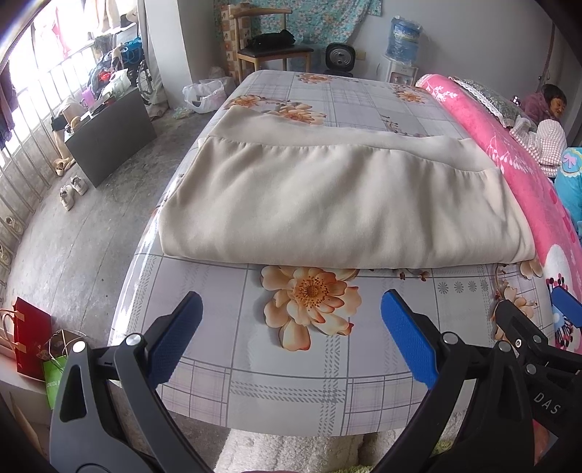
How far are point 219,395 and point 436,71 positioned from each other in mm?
2433

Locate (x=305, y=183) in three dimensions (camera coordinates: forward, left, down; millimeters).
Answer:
(223, -13, -49)

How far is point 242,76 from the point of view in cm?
131.6

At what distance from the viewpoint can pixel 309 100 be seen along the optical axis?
42.7cm

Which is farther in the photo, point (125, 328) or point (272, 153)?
point (272, 153)

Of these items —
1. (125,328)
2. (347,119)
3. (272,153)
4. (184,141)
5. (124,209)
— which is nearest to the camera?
(125,328)

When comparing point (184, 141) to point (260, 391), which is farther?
point (184, 141)

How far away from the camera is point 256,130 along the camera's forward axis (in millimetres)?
282

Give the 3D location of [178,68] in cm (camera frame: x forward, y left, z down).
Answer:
(115.0, 83.6, -120.1)

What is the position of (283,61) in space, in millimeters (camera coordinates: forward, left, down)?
(1323, 65, -1288)

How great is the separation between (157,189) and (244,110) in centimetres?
87.8

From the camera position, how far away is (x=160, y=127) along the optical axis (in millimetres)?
1289

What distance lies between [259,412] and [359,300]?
138 millimetres

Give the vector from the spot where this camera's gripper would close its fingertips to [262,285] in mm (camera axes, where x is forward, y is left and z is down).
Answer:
(77, 28, 15)

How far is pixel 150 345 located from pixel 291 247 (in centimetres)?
14.5

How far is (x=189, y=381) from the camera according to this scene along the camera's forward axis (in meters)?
0.15

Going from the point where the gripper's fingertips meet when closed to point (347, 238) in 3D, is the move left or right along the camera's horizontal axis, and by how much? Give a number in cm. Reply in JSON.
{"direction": "right", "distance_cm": 4.8}

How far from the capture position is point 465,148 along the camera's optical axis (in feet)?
0.96

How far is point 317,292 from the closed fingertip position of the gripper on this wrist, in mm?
80

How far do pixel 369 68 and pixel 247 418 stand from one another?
2232mm

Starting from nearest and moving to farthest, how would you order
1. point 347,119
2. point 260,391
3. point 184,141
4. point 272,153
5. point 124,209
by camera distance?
point 260,391
point 272,153
point 347,119
point 124,209
point 184,141

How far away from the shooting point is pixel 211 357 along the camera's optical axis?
168 mm

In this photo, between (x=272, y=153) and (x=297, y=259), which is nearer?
(x=297, y=259)

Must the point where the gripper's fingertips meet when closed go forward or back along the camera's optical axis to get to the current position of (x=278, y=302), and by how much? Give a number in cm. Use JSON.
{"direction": "forward", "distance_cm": 6.7}

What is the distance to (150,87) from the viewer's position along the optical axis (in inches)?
53.40

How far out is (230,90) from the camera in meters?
1.39

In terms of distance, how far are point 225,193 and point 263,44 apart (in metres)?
1.36
